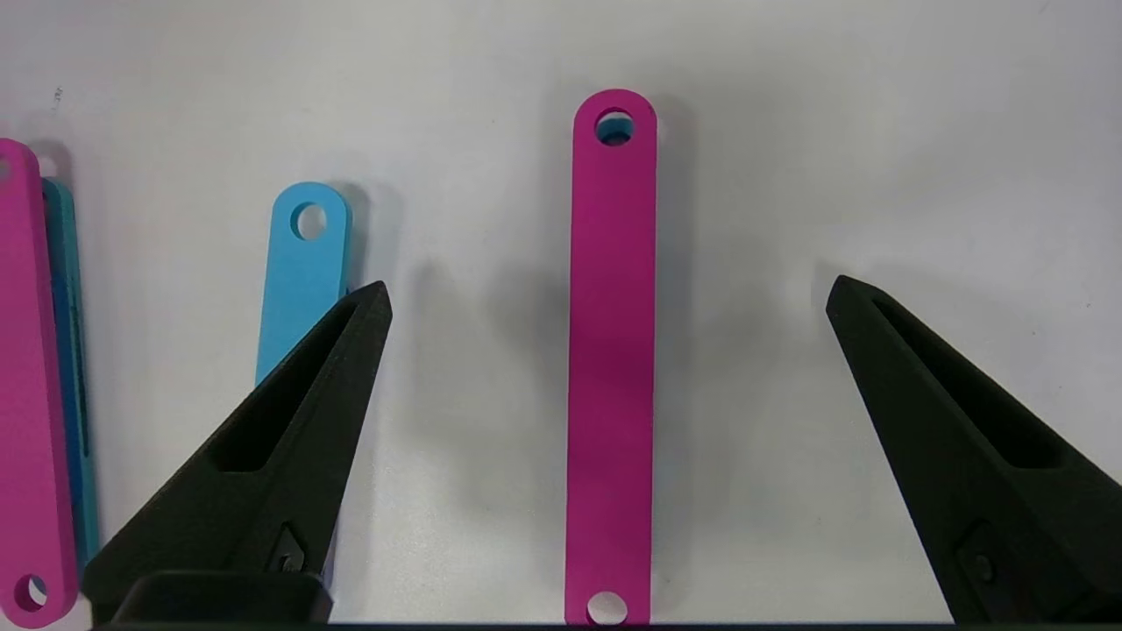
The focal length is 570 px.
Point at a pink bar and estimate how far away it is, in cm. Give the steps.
Pixel: (611, 351)
Edge pixels: (608, 594), (615, 89)
Size in pixels = sqrt((615 - 608)^2 + (594 - 89)^2) = 505 px
Real size ≈ 11.7 cm
Depth = focal length * real size / size in pixels = 570 * 11.7 / 505 = 13.2 cm
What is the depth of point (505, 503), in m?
0.14
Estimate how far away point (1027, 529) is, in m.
0.07
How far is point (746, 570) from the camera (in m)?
0.14
